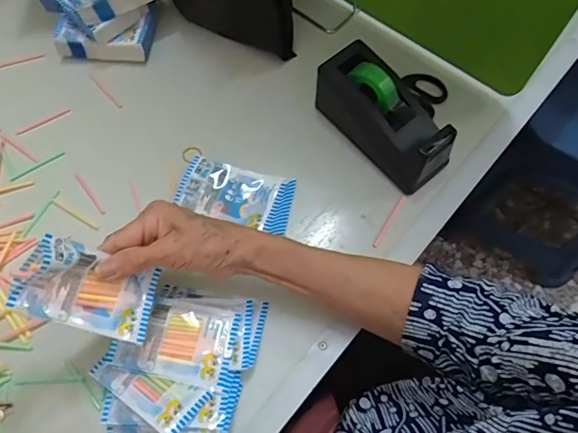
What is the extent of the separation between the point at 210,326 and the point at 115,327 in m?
0.082

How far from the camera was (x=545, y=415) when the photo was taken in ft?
0.939

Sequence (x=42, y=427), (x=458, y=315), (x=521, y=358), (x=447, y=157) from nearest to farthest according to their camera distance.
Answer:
(x=521, y=358) → (x=458, y=315) → (x=42, y=427) → (x=447, y=157)

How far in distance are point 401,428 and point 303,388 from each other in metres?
0.105

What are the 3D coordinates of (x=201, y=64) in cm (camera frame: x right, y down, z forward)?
(-10.8, -18.7, 56.2)

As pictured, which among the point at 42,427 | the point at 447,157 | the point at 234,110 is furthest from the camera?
the point at 234,110

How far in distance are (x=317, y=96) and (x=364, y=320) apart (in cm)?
24.9

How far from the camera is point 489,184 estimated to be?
0.979 metres

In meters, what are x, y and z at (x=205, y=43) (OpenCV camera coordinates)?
(-0.103, -0.214, 0.566)

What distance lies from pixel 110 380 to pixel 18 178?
253 mm

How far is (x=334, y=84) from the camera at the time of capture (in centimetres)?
45.9

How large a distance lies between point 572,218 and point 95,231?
1168 millimetres

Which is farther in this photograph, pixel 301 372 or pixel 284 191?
pixel 284 191

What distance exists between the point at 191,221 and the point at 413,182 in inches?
8.91

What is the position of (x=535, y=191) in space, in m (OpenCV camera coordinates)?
(0.643, -0.065, 1.194)

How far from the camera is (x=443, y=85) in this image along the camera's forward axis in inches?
20.60

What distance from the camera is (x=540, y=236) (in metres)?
1.153

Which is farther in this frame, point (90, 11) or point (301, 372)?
point (90, 11)

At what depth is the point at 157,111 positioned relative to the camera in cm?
55.4

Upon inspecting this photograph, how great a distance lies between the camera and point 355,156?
50.1 centimetres

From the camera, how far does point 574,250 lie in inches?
42.50

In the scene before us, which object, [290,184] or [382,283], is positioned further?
[290,184]

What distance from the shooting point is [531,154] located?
32.67 inches
